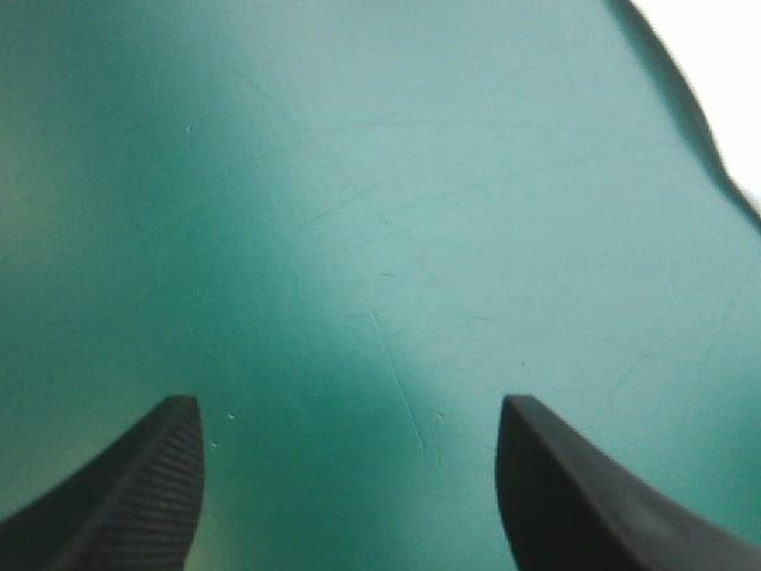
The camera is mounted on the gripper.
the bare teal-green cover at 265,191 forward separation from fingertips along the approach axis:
18.0 cm
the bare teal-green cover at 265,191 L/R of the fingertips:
Left
